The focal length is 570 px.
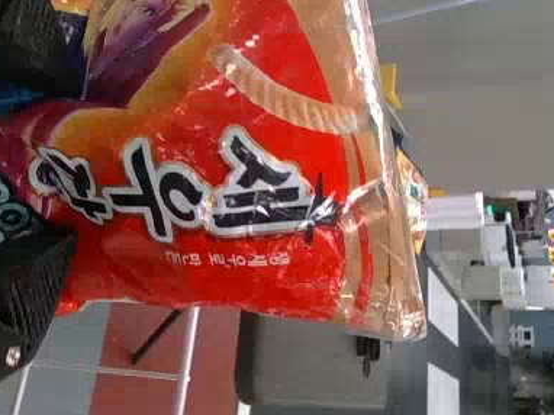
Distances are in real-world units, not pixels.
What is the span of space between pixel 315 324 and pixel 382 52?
0.840 metres

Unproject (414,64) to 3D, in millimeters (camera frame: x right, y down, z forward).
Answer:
(367, -384, 1510)

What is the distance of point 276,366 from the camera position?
35.89 inches

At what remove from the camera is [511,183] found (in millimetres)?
1981

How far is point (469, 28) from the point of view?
1.454 meters

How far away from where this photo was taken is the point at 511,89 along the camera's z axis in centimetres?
145.5

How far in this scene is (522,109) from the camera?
153.6 cm

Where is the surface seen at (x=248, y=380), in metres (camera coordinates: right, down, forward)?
(-0.041, 0.252, 0.858)

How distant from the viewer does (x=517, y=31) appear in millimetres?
1396

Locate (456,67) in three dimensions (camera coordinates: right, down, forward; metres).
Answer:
(0.464, -0.364, 1.461)

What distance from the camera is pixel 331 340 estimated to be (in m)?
1.121

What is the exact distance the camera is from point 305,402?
3.329ft

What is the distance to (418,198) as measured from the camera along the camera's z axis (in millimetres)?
1346
